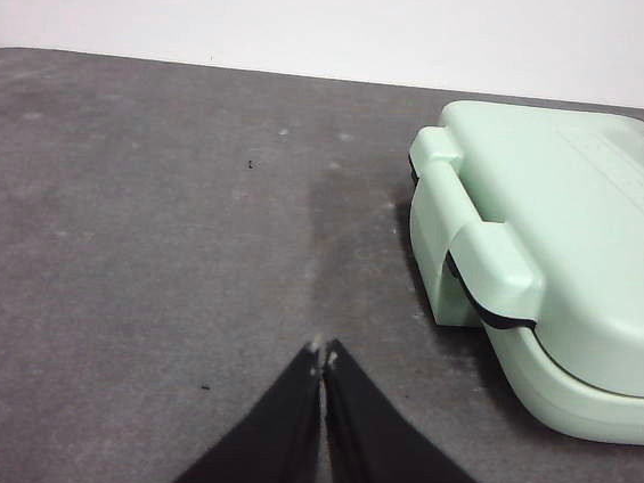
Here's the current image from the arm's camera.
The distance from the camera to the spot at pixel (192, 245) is 13.7 in.
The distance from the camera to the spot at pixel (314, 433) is 4.1 in.
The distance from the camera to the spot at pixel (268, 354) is 10.8 in.
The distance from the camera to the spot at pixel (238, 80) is 25.3 in.
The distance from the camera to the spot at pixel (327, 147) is 19.9 in.
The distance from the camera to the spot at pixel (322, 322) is 11.8 in.
